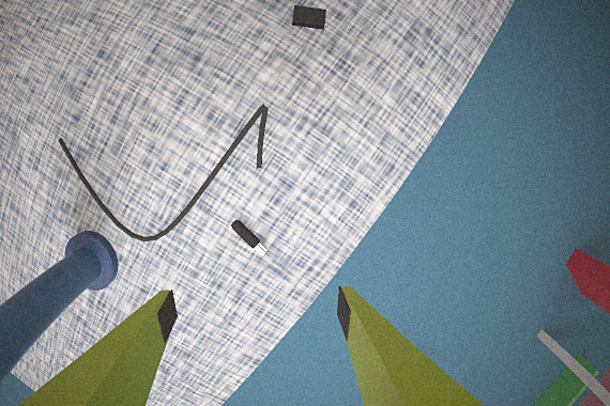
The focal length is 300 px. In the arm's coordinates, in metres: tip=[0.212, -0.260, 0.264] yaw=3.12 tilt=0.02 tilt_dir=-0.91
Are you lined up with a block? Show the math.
Block: pixel (309, 17)
Spot straight below the gripper: (266, 201)
Offset right in the image ≈ 0.055 m
Offset up in the image ≈ 0.230 m
Image right, in the arm's axes = (cos(yaw), sin(yaw)) = (cos(3.12), sin(3.12)) = (-1.000, 0.022)
Image up, in the arm's axes = (-sin(yaw), cos(yaw)) = (-0.022, -1.000)
Move = offset right × image right + offset up × image up = 0.055 × (-1.000, 0.022) + 0.230 × (-0.022, -1.000) = (-0.060, -0.229) m
Target = tip + move = (0.212, -0.260) + (-0.060, -0.229) = (0.152, -0.489) m
Distance to move = √((-0.060)² + (-0.229)²) = 0.237 m
Lined up (within 0.02 m)? 0.237 ≥ 0.02, so no
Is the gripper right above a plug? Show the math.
Plug: pixel (248, 237)
Spot straight below the gripper: (266, 201)
Offset right in the image ≈ -0.023 m
Offset up in the image ≈ -0.043 m
Image right, in the arm's axes = (cos(yaw), sin(yaw)) = (cos(3.12), sin(3.12)) = (-1.000, 0.022)
Image up, in the arm's axes = (-sin(yaw), cos(yaw)) = (-0.022, -1.000)
Move = offset right × image right + offset up × image up = -0.023 × (-1.000, 0.022) + (-0.043) × (-0.022, -1.000) = (0.024, 0.042) m
Target = tip + move = (0.212, -0.260) + (0.024, 0.042) = (0.236, -0.218) m
Distance to move = √(0.024² + 0.042²) = 0.048 m
Lined up (within 0.02 m)? 0.048 ≥ 0.02, so no
